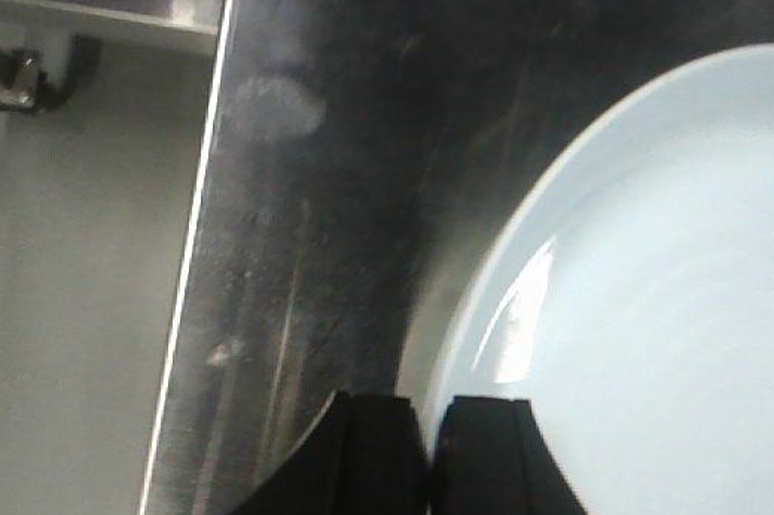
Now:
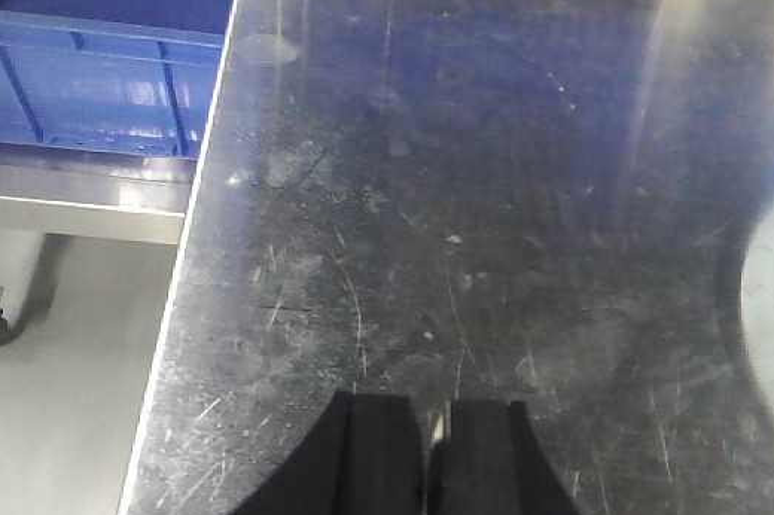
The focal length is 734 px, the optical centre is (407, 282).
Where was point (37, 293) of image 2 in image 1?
[82, 50]
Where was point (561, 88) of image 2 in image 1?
hidden
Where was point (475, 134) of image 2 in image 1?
hidden
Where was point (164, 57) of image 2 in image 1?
out of view
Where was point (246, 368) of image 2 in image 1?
out of view
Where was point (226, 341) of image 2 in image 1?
out of view
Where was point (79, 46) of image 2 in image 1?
out of view
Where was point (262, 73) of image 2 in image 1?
[265, 162]
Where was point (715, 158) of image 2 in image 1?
out of view
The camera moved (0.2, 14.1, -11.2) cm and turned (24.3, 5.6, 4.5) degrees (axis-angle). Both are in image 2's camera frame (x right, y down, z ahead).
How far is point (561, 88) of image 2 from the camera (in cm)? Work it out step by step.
Match in image 1: hidden, so can't triangulate
Depth ≈ 32.0 cm
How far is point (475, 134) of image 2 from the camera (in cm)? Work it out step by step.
Match in image 1: hidden, so can't triangulate
Depth ≈ 30.2 cm
